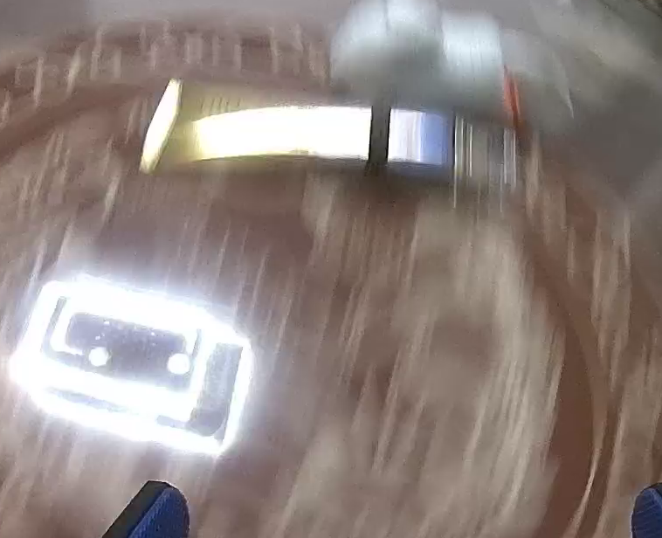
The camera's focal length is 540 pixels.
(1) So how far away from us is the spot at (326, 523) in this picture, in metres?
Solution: Roughly 0.125 metres.
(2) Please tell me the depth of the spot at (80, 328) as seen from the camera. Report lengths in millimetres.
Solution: Roughly 142 millimetres.
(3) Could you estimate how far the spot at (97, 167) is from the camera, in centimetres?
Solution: Close to 17.6 centimetres.
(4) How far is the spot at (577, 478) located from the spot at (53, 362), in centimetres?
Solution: Approximately 15.9 centimetres.
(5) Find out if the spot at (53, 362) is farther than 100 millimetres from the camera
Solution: Yes.
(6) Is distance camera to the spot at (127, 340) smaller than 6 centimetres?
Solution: No.
